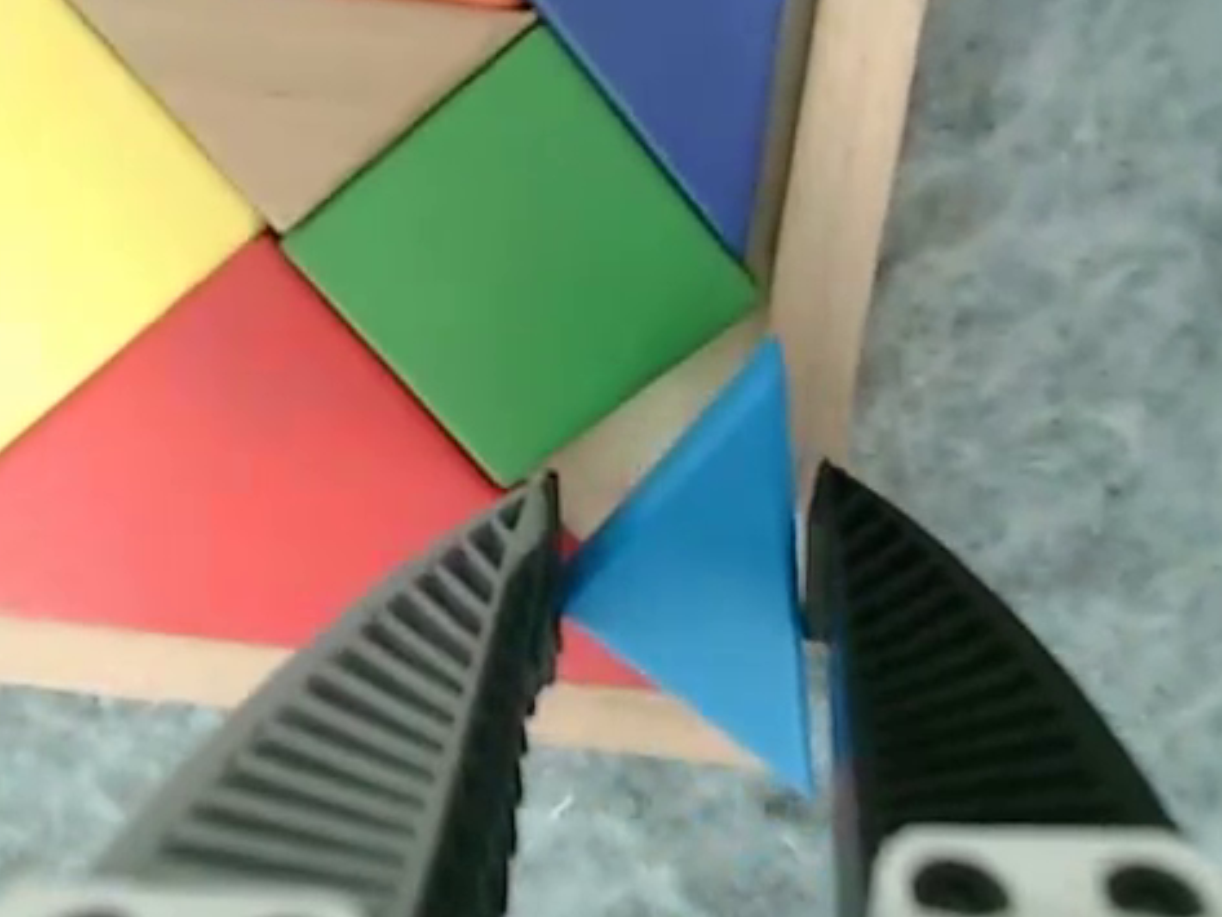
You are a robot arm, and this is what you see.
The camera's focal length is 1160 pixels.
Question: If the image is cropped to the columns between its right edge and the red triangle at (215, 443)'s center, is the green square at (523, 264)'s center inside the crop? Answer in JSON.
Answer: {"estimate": "yes"}

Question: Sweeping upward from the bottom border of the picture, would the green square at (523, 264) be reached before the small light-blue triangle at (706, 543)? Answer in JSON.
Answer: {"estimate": "no"}

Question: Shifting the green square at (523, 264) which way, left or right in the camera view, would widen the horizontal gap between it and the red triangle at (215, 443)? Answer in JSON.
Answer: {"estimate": "right"}

